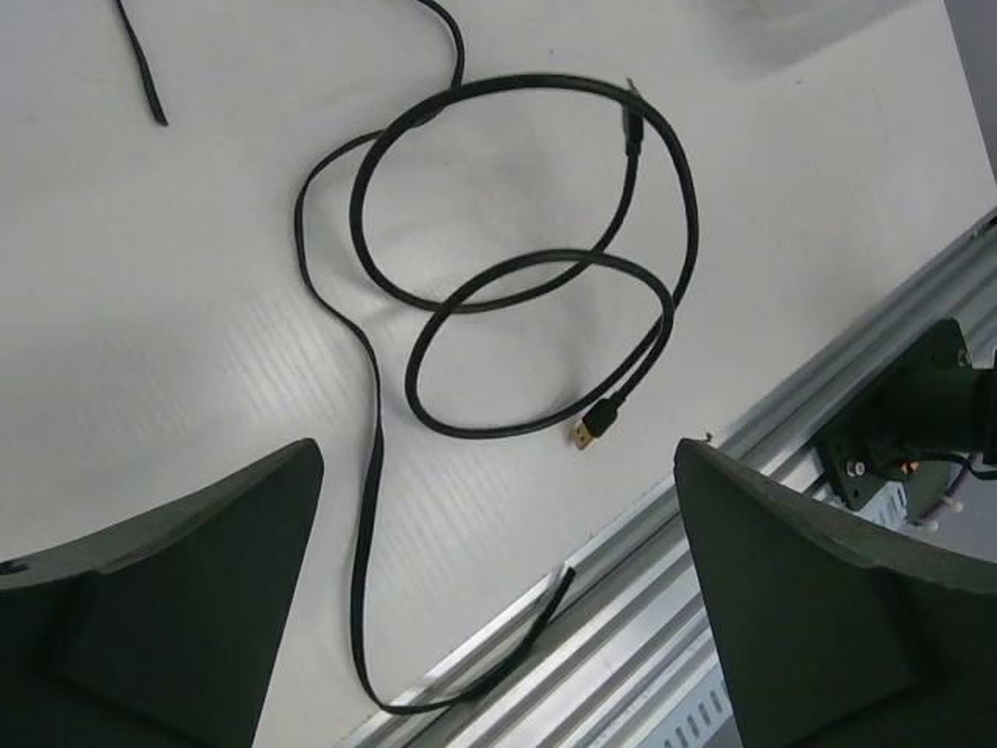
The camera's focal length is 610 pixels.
**Question:** does the tool need to go right to center on the small connector seen at (597, 421)
Answer yes or no.
**Answer:** Yes.

**Question:** would 9 cm of forward travel leave the gripper short of the small connector seen at (597, 421)
Answer yes or no.
**Answer:** Yes.

